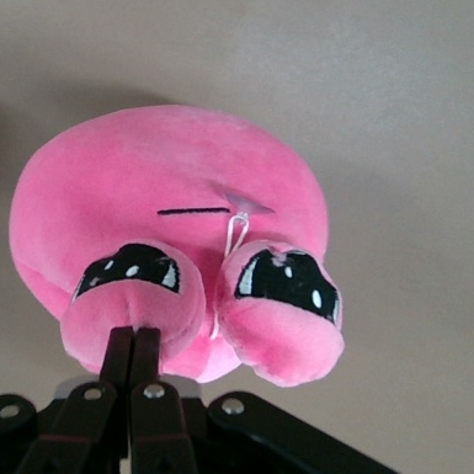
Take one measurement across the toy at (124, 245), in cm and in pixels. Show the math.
Physical size ≈ 15.1 cm
Edge pixels: (11, 245), (325, 245)
Size in pixels = 325 - 11 = 314 px
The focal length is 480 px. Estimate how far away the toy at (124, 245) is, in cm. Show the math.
Depth = focal length × physical size / size in pixels = 480 × 15.1 / 314 = 23.1 cm
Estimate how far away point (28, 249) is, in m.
0.227
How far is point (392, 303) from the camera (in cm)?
46.7
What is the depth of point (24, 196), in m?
0.236
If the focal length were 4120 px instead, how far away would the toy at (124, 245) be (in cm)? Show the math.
Depth = focal length × physical size / size in pixels = 4120 × 15.1 / 314 = 198.1 cm
